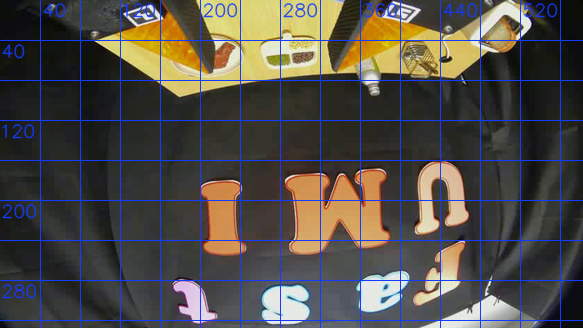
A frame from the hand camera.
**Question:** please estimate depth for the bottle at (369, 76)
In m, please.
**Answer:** 0.513

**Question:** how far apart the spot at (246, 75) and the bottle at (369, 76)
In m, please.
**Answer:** 0.405

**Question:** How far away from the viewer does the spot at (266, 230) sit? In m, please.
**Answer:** 0.754

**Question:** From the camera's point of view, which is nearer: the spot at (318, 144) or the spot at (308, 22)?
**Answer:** spot at (308, 22)

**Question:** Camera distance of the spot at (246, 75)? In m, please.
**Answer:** 0.704

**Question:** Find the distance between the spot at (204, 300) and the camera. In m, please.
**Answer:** 0.728

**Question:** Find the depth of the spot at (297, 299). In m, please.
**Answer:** 0.726

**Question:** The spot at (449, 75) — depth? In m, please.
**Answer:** 0.694

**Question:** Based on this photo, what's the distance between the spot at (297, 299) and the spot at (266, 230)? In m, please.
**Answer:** 0.349

